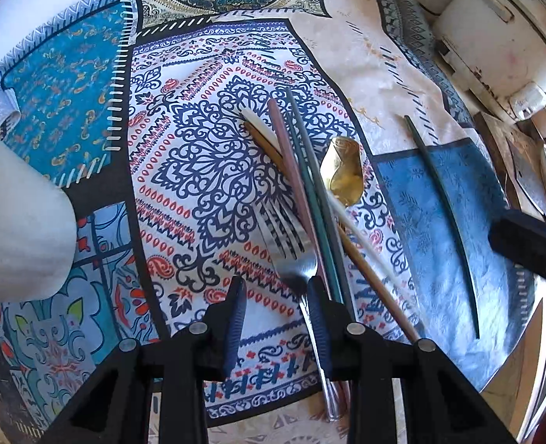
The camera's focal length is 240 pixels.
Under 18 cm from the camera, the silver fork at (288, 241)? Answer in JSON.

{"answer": true}

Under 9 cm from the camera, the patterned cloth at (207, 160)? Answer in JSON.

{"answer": false}

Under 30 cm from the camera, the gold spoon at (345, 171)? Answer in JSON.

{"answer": true}

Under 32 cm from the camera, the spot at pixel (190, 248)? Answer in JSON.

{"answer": true}

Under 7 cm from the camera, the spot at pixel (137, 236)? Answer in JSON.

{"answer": false}

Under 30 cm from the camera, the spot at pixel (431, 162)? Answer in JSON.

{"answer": true}

